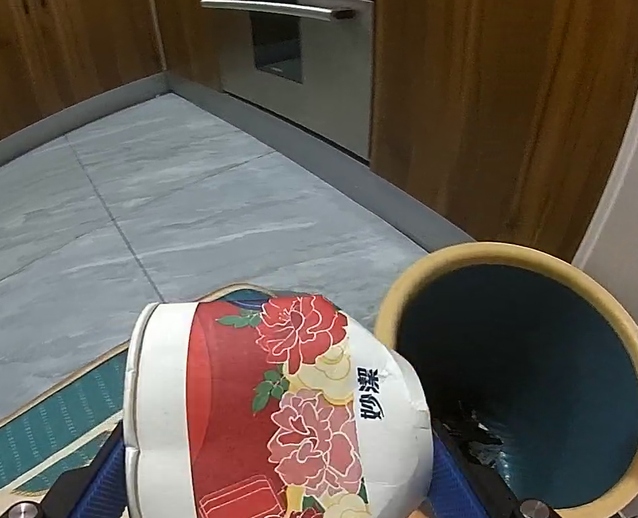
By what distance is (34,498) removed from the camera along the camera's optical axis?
207mm

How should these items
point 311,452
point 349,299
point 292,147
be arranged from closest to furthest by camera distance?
point 311,452
point 349,299
point 292,147

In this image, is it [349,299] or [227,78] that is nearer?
[349,299]

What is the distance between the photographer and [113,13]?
1133 millimetres

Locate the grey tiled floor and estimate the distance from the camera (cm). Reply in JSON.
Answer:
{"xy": [146, 205], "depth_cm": 87.1}

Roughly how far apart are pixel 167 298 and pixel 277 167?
1.473 feet

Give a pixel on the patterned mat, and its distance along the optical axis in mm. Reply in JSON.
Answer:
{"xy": [11, 454], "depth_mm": 228}

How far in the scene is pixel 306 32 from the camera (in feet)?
2.355

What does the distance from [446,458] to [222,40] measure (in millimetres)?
1125

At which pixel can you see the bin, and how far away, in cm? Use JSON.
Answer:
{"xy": [523, 386], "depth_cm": 41.6}

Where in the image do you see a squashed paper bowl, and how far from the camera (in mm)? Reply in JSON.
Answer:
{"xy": [274, 454], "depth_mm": 89}

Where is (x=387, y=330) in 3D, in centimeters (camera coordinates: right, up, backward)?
(4.9, -4.9, -28.7)

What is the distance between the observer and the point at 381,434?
91 mm

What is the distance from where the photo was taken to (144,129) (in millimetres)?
1198

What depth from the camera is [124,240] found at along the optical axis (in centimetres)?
78.1

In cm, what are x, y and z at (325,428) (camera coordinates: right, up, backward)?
(0.2, -4.0, -9.2)

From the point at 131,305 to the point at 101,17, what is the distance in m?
1.119

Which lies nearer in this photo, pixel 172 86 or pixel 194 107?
pixel 194 107

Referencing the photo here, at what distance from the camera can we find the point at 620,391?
285mm

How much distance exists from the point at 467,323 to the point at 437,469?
1.081 ft

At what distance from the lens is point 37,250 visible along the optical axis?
2.540ft
